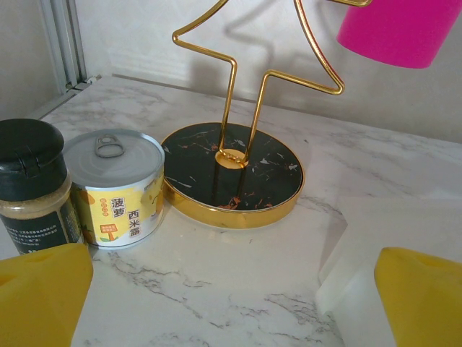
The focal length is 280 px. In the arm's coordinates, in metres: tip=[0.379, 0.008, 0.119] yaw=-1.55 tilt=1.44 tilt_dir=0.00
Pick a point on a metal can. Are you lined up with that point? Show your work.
Metal can: pixel (114, 164)
Where the gripper would land, going straight down: below the image
Gap right in the image ≈ -0.080 m
Gap up in the image ≈ 0.106 m
Image right, in the arm's axes = (cos(yaw), sin(yaw)) = (cos(-1.55), sin(-1.55)) = (0.021, -1.000)
Image up, in the arm's axes = (-sin(yaw), cos(yaw)) = (1.000, 0.021)
Move = gap right × image right + gap up × image up = -0.080 × (0.021, -1.000) + 0.106 × (1.000, 0.021) = (0.104, 0.082) m
New position = tip + move = (0.379, 0.008) + (0.104, 0.082) = (0.483, 0.090) m
Distance to move = √(0.104² + 0.082²) = 0.132 m
Lined up (within 0.02 m)? 0.132 ≥ 0.02, so no
